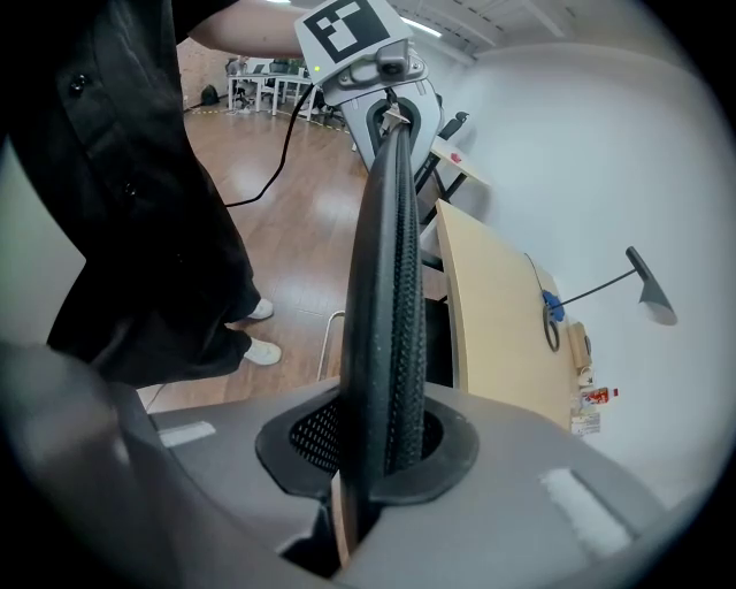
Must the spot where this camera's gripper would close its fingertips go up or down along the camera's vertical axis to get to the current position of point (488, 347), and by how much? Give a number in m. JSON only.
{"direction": "down", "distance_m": 0.085}

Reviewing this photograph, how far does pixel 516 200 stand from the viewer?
3.884 feet

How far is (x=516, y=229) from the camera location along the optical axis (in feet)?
3.87

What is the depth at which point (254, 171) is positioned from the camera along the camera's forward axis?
132.7 cm

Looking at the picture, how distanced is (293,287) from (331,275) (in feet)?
0.85

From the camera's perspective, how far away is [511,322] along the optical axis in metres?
0.43

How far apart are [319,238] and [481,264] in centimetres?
109.1

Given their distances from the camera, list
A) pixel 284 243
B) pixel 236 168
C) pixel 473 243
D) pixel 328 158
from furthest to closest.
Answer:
1. pixel 328 158
2. pixel 236 168
3. pixel 284 243
4. pixel 473 243

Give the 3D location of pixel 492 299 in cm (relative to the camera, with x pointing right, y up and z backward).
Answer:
(34.4, -3.0, -43.6)

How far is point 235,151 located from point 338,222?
5.558 feet

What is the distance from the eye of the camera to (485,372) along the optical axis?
0.32 meters

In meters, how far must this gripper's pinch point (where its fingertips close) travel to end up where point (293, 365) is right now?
0.91

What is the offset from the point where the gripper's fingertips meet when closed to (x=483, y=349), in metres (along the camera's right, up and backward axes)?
(0.262, -0.084, -0.238)

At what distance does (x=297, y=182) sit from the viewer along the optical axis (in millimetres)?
1436

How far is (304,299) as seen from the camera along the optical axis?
1010 mm

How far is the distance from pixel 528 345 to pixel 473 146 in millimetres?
2718

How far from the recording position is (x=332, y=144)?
2.04 metres

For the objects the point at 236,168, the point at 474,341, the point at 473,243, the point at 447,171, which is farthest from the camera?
the point at 447,171

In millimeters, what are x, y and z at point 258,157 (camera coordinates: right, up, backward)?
(-1262, 1470, -1442)

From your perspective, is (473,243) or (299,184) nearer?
(473,243)

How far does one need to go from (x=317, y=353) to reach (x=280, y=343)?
8.53 inches

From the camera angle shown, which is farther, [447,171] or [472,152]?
[447,171]

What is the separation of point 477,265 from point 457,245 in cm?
9.0

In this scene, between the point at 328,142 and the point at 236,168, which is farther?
the point at 328,142

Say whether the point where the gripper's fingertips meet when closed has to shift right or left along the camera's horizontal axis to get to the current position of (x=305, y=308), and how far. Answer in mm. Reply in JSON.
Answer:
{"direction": "left", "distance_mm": 389}

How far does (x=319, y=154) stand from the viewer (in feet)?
5.88

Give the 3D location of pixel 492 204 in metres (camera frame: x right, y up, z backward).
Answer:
(1.242, 0.875, -1.467)
